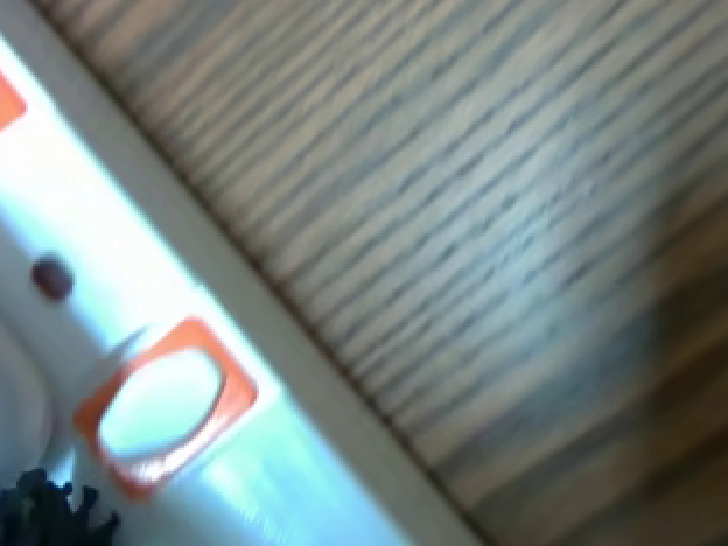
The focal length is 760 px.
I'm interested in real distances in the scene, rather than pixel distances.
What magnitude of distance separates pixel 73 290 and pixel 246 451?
0.033 m

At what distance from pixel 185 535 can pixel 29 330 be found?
34 millimetres

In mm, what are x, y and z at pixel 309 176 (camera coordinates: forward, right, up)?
(124, -8, 16)

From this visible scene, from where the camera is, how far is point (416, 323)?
0.387ft

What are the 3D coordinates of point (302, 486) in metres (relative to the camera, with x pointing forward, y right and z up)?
(0.103, -0.008, -0.028)

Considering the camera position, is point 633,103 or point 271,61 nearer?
point 633,103

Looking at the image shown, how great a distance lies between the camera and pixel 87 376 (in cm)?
10.9

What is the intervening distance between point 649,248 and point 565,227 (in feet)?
0.041

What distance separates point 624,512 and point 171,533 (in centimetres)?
6.3

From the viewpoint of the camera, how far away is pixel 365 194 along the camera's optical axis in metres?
0.121

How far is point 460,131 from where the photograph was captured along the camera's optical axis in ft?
0.376

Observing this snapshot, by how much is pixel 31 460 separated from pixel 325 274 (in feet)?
0.155

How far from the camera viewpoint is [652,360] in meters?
0.105

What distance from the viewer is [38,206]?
0.375 ft

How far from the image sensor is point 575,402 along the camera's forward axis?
10.9 cm

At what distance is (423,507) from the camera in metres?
0.110

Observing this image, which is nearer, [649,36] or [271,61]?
[649,36]

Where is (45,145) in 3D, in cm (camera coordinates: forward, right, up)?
(11.6, -4.5, 1.8)

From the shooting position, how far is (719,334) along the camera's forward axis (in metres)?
0.102

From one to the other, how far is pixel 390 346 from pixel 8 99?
67mm
